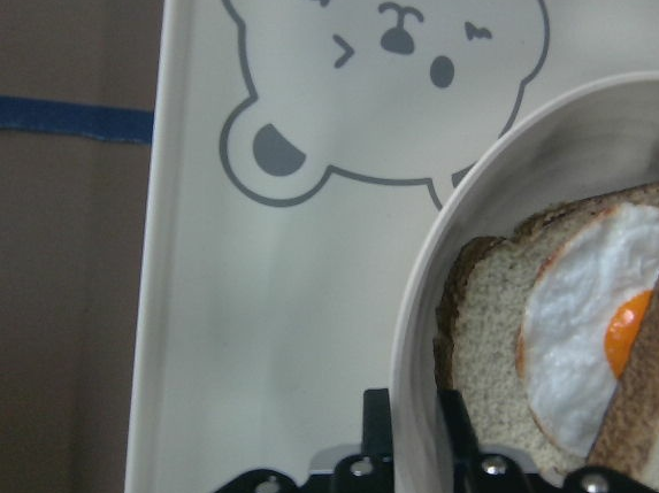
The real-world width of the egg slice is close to 36 mm.
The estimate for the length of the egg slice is 83 mm.
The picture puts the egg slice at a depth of 176 mm.
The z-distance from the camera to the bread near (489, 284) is 177 mm.
